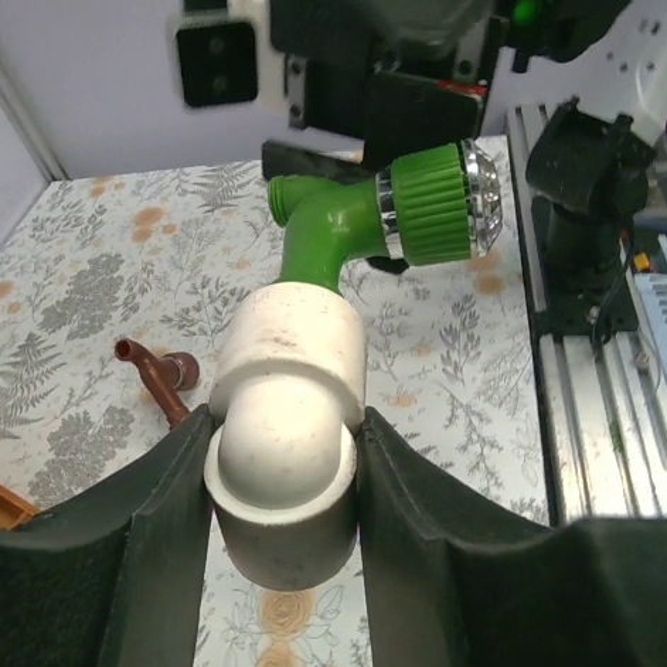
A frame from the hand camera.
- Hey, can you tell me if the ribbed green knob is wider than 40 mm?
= Nope
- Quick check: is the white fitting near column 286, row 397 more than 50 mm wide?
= Nope
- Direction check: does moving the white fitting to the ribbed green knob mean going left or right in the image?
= right
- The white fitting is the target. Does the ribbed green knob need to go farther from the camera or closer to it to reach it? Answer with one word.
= closer
